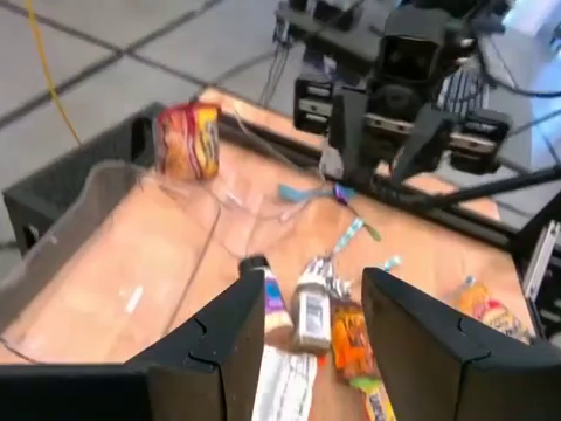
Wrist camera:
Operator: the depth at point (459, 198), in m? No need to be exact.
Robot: 0.73 m
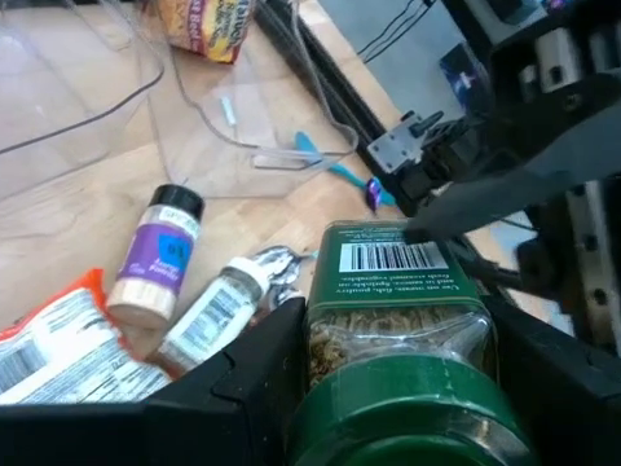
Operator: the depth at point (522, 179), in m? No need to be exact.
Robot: 0.11 m
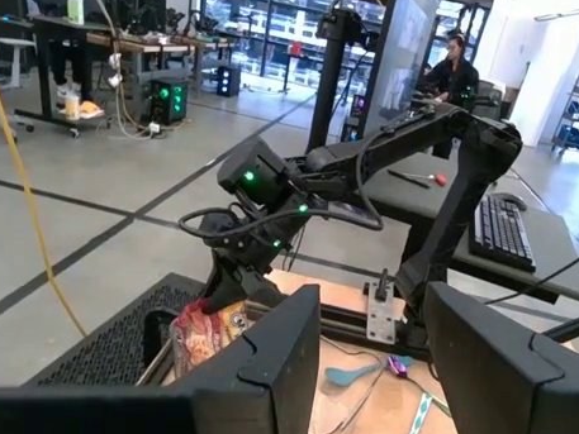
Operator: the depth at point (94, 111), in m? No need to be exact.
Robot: 4.29 m
